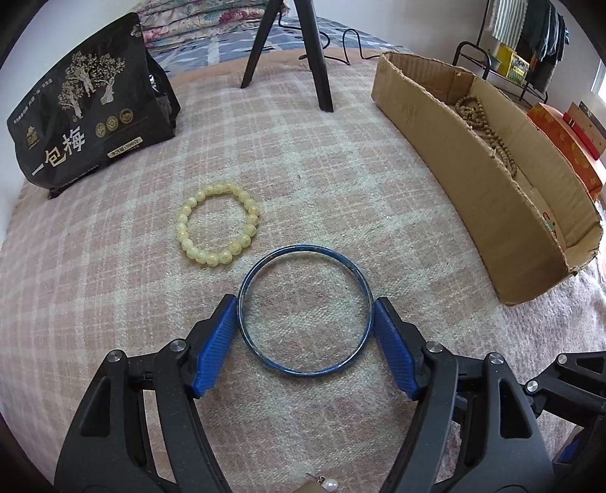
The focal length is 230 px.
* **depth difference (the point at <149, 91> farther than the point at <440, 116>) (centimetres):** 2.5
* **the point at <264, 192> distance to camera (centimetres):** 15.8
* **distance camera to the point at <164, 355> (centimetres):** 6.6
* **Distance (the point at <440, 116>, the point at <264, 192>) (centimetres):** 13.7
* **Euclidean distance the point at <446, 345> to the point at <281, 332> (centimetres):** 9.3
* **larger camera distance the point at <300, 155> or the point at <446, 345>:** point at <300, 155>
